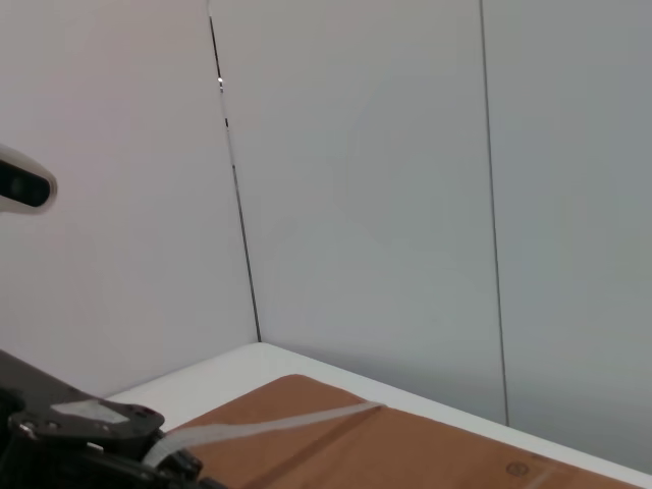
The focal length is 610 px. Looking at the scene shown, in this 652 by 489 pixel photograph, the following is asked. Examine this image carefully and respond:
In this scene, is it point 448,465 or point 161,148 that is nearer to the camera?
point 448,465

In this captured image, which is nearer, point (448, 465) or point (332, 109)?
point (448, 465)

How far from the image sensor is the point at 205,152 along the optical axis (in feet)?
2.68

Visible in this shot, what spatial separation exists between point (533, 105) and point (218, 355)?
526 millimetres

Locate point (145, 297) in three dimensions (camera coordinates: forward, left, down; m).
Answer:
(0.779, 0.236, 0.066)

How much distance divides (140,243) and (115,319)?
0.10 metres

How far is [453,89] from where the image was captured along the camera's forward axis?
60.5cm

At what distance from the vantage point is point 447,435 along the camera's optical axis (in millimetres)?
529

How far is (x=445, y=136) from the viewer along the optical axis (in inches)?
24.60

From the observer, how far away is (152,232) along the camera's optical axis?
778mm

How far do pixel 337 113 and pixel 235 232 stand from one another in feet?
0.80

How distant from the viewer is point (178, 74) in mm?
784

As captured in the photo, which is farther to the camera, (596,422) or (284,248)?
(284,248)

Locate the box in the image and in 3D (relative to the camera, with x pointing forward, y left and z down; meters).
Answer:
[428, 453], at (0.507, -0.078, 0.170)

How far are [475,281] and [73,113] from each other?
485 mm

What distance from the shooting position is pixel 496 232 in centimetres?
61.8

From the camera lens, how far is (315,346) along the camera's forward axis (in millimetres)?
822

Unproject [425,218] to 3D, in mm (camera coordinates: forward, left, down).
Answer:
(664, -99, -30)
